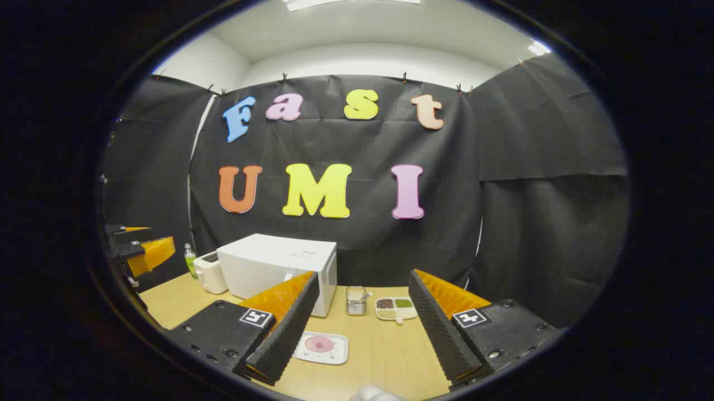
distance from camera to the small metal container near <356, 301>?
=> Roughly 58.2 cm.
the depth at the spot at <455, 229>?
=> Close to 89.0 cm.
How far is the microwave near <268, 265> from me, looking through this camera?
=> 48.0 cm or so.
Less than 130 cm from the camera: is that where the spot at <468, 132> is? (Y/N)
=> Y
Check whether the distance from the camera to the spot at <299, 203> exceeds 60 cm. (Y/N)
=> Y
